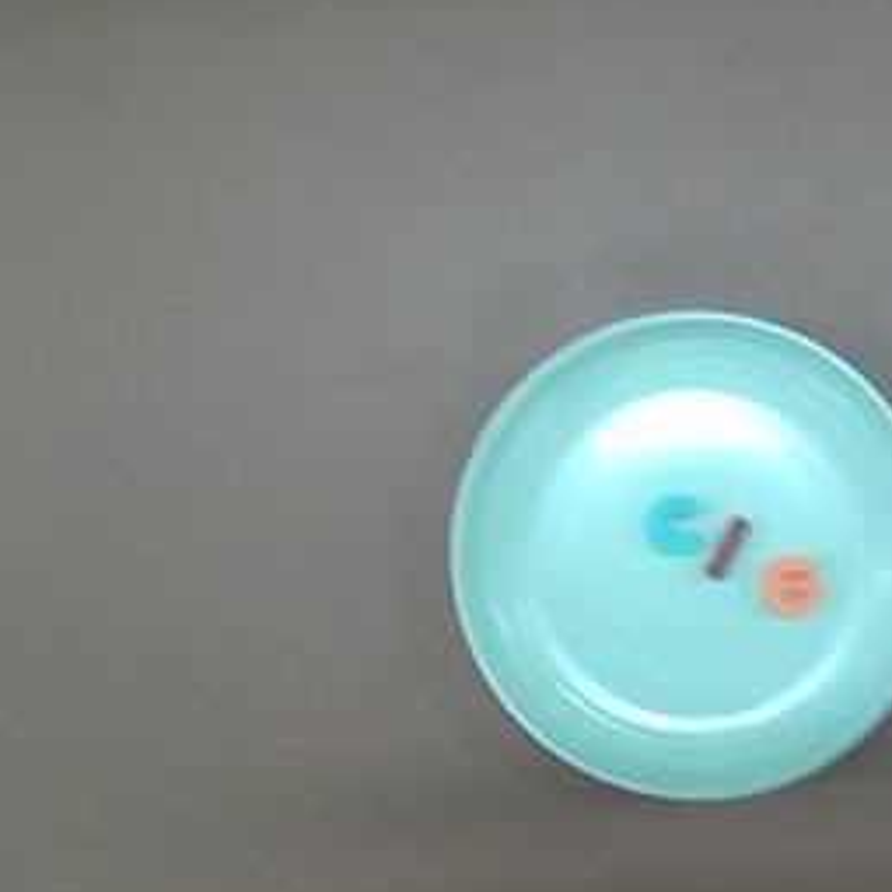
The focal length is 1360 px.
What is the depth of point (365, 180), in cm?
56.8
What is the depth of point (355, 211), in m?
0.569
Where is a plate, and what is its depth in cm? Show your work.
Position in the image: (694, 533)
Edges: (697, 313), (697, 799)
Apparent size = 799 - 313 = 486 px
Real size ≈ 19.8 cm
Depth = focal length × real size / apparent size = 1360 × 19.8 / 486 = 55.4 cm
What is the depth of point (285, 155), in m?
0.569
